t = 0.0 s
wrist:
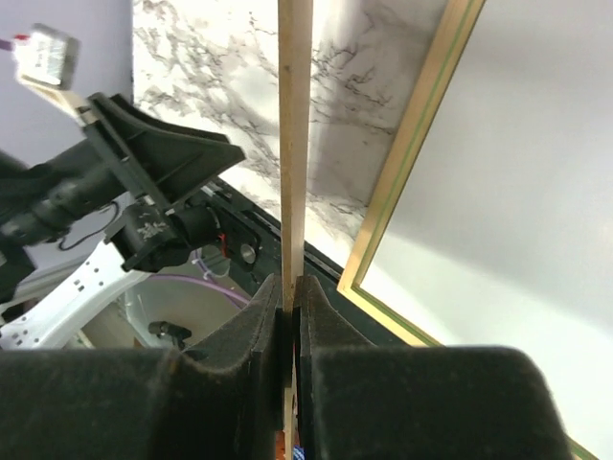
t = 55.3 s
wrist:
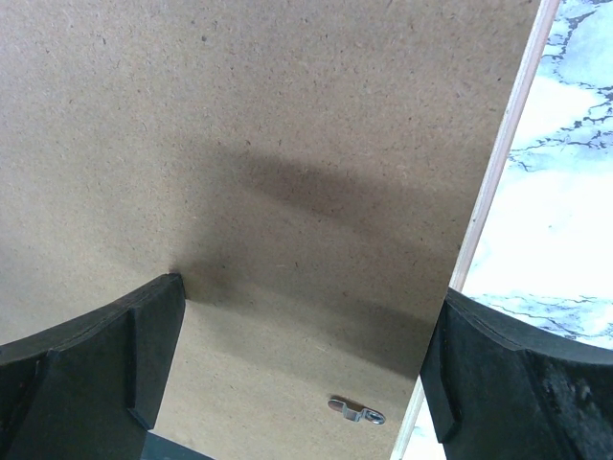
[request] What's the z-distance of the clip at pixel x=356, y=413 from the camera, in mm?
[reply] around 144 millimetres
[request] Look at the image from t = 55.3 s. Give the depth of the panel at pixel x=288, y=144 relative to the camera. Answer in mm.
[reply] around 102 millimetres
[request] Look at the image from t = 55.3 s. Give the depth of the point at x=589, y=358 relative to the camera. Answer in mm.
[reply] around 64 millimetres
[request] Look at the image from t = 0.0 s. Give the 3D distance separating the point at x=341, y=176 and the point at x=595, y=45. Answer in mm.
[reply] around 234 millimetres
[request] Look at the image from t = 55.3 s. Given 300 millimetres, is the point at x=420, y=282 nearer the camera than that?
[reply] yes
